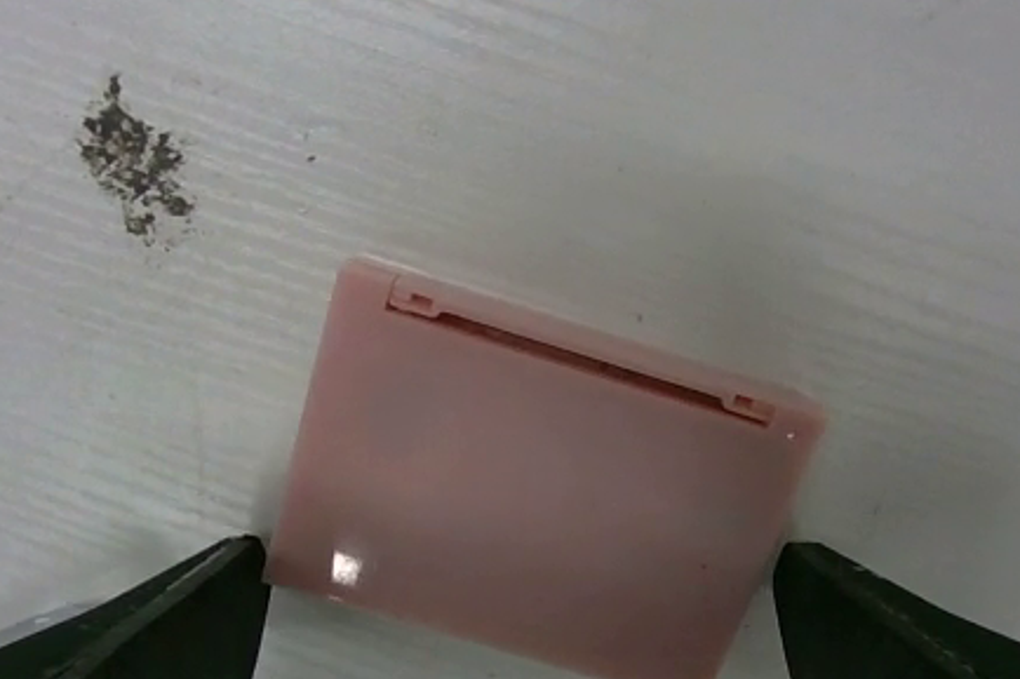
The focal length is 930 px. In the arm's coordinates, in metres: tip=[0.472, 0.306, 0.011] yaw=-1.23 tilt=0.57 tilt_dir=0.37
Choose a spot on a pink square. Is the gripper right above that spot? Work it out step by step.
Pink square: pixel (541, 487)
Going straight down, the gripper lands at: (516, 559)
Error right in the picture ≈ 0.004 m
Error up in the picture ≈ 0.012 m
Picture right, in the arm's axes = (cos(yaw), sin(yaw)) = (cos(-1.23), sin(-1.23)) = (0.334, -0.942)
Picture up, in the arm's axes = (-sin(yaw), cos(yaw)) = (0.942, 0.334)
Move = error right × picture right + error up × picture up = 0.004 × (0.334, -0.942) + 0.012 × (0.942, 0.334) = (0.013, 0.000) m
New position = tip + move = (0.472, 0.306) + (0.013, 0.000) = (0.485, 0.306) m
Length of the move = √(0.013² + 0.000²) = 0.013 m
Lined up (within 0.02 m)? 0.013 < 0.02, so yes
